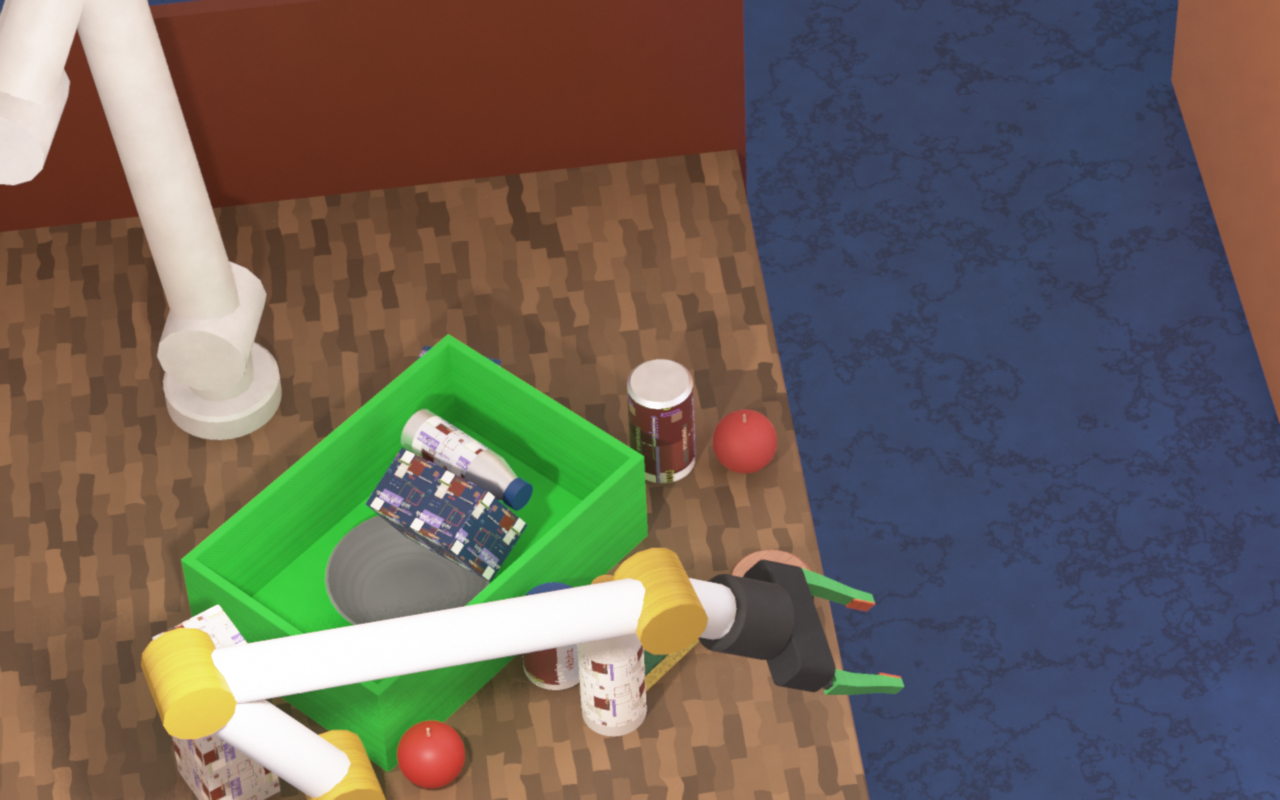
The can at (662, 419) is at a depth of 3.91 m.
From the viewpoint of this photo, the surface at (508, 519) is 3.83 m away.
Looking through the camera, the box at (446, 514) is about 3.80 m away.
A straight line from the surface at (156, 622) to the can at (662, 419) would be 0.54 m long.
Measured in 3D, the distance from the surface at (682, 208) to the bottle at (612, 682) is 0.72 m.
Relative to the camera, the bottle at (612, 682) sits at a depth of 3.72 m.
Between the surface at (1151, 425) and the surface at (156, 622), the object deeper in the scene is the surface at (1151, 425).
